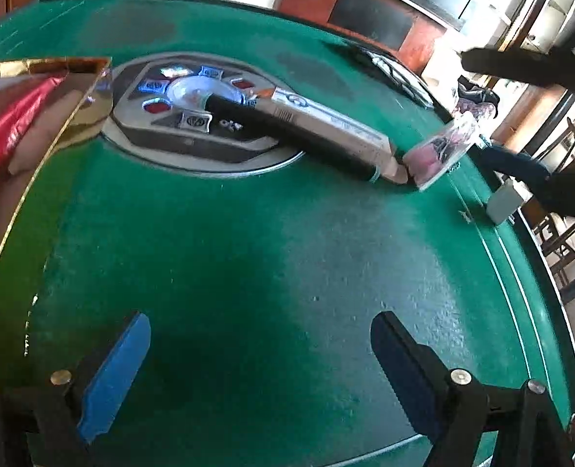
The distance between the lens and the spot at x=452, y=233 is 9.4 in.
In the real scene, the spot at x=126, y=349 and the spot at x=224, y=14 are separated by 20.7 in, point to point.
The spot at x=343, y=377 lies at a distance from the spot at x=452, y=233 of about 6.9 in.
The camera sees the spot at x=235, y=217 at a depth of 6.5 in.
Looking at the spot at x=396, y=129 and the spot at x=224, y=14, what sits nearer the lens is the spot at x=396, y=129.
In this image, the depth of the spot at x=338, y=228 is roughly 7.5 in.
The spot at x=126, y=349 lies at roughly 3.3 in from the camera.
